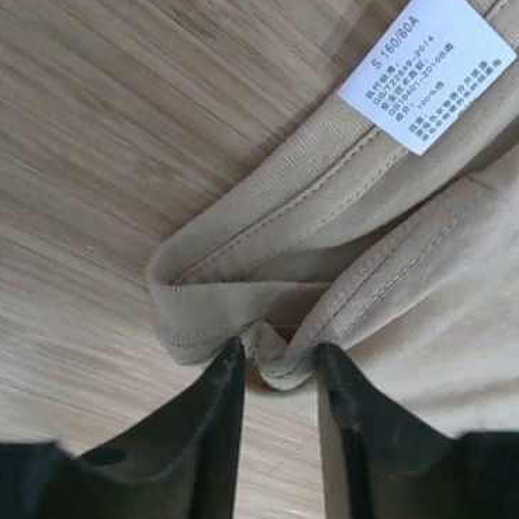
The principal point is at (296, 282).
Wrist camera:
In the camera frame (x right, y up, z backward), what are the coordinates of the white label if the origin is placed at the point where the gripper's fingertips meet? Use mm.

(36, 69, 26)

